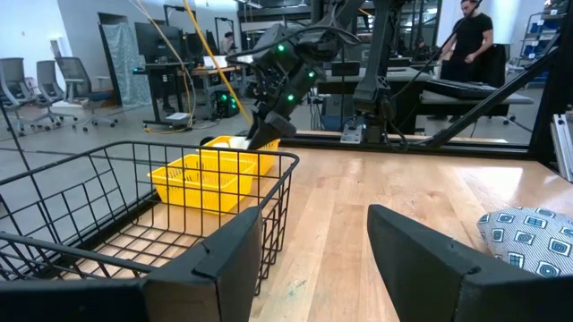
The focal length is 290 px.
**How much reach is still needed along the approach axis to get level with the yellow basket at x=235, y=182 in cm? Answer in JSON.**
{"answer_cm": 35.0}

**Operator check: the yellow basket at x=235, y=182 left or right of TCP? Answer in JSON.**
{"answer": "left"}

